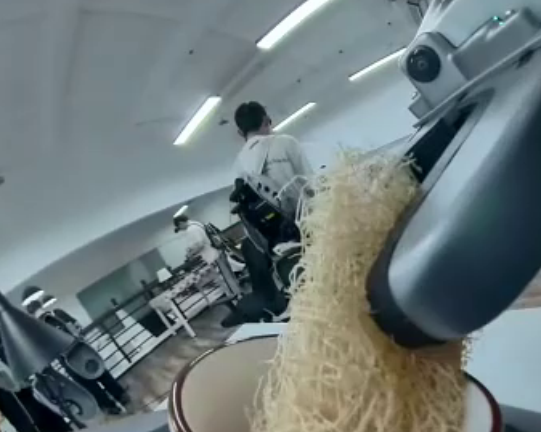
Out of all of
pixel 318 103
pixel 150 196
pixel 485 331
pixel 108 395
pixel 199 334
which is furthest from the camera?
pixel 318 103

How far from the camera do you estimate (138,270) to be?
15.435 ft

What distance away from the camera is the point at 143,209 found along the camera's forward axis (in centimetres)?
462.8

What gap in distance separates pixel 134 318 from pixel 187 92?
4114 mm

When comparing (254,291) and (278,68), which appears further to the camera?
(278,68)

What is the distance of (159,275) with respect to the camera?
3.73 m

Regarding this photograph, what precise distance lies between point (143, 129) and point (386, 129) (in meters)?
4.96

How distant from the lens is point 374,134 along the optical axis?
5.44 meters

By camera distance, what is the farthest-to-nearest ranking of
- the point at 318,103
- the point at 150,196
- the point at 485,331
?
the point at 318,103 → the point at 150,196 → the point at 485,331

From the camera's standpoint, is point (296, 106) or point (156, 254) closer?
point (156, 254)

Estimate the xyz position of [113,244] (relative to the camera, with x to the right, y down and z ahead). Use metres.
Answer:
(-3.082, 0.417, 4.550)

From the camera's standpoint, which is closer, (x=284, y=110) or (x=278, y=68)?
(x=278, y=68)

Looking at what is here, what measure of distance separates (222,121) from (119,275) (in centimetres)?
380.6

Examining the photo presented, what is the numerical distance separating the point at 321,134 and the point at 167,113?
11.111ft

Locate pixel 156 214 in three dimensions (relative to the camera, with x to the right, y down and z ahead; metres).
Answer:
(-2.324, -0.101, 5.021)

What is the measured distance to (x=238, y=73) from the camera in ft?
14.10

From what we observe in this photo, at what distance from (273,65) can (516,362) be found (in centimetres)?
520.0

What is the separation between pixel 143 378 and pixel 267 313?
237.6 centimetres

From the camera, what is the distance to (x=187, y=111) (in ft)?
15.34

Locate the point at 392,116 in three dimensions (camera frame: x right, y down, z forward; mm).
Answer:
(2642, -2413, 5170)

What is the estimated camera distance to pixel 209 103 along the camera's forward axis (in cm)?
356.6

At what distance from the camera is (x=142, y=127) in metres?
4.38

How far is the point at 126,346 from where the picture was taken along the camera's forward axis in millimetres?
3835
